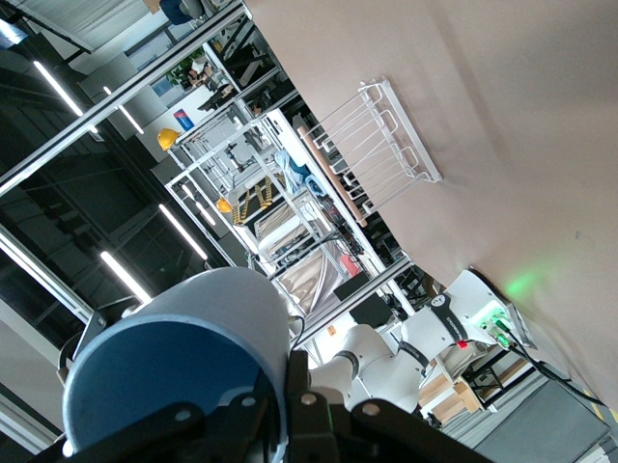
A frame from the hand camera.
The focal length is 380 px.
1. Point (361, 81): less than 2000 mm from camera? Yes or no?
yes
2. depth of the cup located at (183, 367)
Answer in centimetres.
Roughly 20.0 cm from the viewpoint.
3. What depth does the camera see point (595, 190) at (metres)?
It's 0.414 m away.
